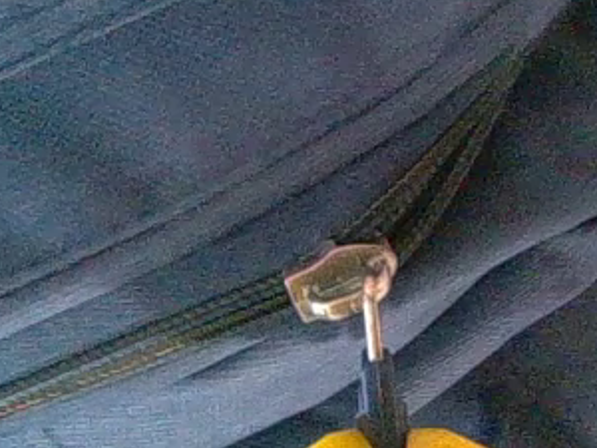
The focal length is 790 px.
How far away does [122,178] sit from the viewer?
13.4 centimetres

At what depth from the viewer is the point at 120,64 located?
0.13 m

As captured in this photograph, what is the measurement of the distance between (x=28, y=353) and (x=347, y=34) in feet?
0.26

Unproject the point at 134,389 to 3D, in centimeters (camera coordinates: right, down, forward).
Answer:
(-3.0, 3.0, 14.9)

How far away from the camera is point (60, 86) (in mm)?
132

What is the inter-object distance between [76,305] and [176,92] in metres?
0.04

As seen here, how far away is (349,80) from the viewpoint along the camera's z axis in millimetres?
131

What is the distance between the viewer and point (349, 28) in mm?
131

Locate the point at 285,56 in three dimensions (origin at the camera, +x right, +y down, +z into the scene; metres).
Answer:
(-0.002, -0.028, 0.131)

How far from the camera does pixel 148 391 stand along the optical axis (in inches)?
5.88

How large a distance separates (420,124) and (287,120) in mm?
24

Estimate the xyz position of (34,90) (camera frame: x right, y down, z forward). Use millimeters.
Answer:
(-43, -22, 132)

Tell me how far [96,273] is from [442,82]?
0.07 metres

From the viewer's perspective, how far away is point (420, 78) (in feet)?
0.44

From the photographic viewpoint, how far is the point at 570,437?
0.630ft

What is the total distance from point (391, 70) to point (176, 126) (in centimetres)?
3.7

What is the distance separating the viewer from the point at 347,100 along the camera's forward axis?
0.13m
